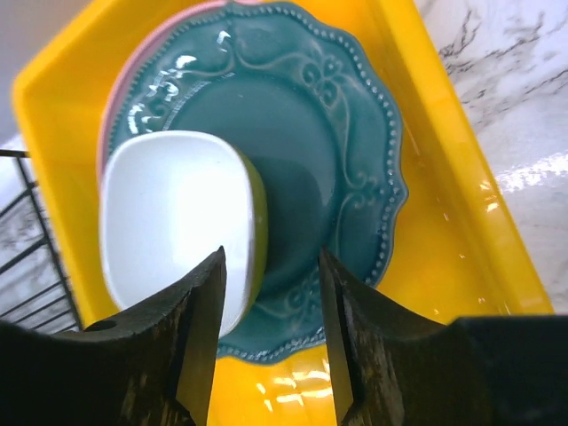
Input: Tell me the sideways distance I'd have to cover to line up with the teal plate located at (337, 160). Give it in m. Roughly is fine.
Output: Right 0.03 m
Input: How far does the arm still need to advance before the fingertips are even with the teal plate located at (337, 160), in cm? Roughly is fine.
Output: Around 6 cm
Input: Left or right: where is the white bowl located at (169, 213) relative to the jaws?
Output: Left
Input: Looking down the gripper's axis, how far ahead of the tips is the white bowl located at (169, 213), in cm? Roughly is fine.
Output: Around 5 cm
